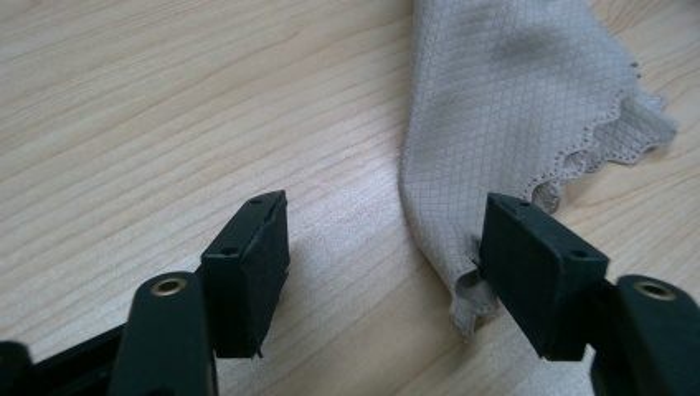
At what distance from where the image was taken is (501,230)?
81 millimetres

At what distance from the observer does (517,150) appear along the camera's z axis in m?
0.107

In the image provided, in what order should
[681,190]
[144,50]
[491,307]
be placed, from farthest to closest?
[144,50] → [681,190] → [491,307]

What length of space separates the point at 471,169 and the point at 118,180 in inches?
4.58

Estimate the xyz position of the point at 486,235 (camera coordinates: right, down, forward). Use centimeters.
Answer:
(3.3, 0.9, 8.8)

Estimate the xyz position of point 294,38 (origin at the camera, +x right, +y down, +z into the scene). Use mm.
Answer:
(-25, -72, 161)

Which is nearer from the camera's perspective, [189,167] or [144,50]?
[189,167]

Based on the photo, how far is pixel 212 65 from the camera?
152 mm

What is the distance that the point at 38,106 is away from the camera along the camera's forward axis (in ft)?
0.456

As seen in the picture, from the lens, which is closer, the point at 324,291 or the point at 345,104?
the point at 324,291

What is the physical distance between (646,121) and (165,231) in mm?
163

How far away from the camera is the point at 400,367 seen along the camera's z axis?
0.093 m

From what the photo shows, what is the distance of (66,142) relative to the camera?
0.426ft

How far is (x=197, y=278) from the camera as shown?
6.5 cm

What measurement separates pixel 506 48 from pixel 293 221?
0.092m

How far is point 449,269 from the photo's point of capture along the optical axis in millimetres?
87

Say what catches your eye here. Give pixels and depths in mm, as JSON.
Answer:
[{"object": "cloth", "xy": [514, 91], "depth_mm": 118}]

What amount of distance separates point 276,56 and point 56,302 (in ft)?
0.385
